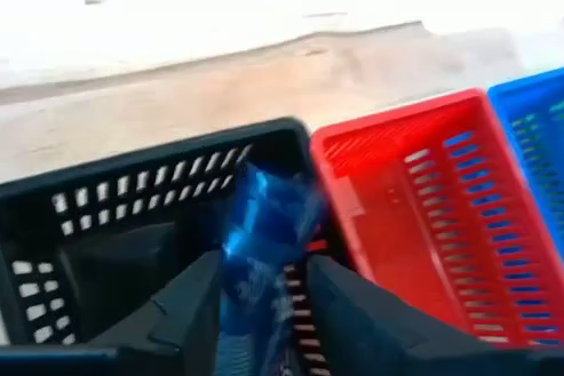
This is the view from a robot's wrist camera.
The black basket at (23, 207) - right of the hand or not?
No
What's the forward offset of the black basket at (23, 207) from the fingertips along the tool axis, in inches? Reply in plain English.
Looking down the gripper's axis, the fingertips are behind the black basket at (23, 207) by 0.4 inches.
